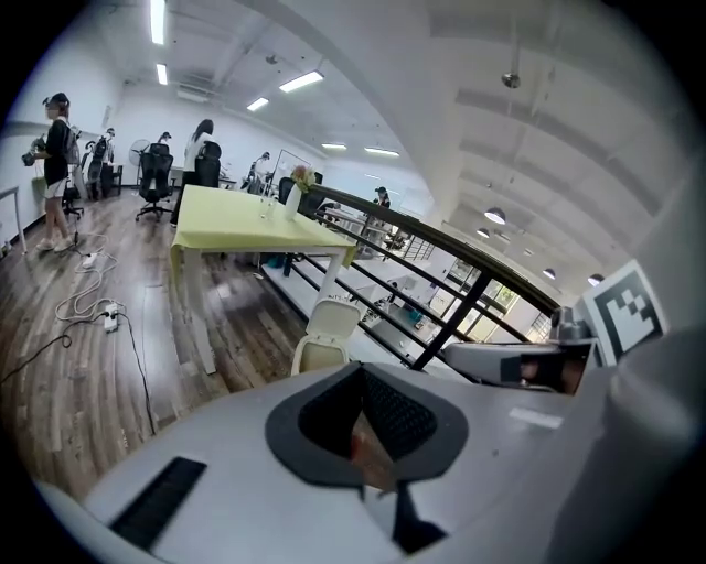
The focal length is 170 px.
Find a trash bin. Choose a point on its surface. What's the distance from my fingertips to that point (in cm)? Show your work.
Where the fingertips would meet: pixel (366, 357), depth ≈ 11.0 cm
Trash bin: pixel (323, 336), depth ≈ 71.3 cm
Forward = object depth - fingertip depth = 71.3 - 11.0 = 60.3 cm
Right of the fingertips ≈ -14.8 cm
Down from the fingertips ≈ 19.5 cm
Distance = √(forward² + right² + down²) = √(60.3² + (-14.8)² + 19.5²) = 65.1 cm
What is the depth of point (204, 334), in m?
0.536
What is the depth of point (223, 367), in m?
0.718
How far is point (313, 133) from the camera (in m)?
4.572
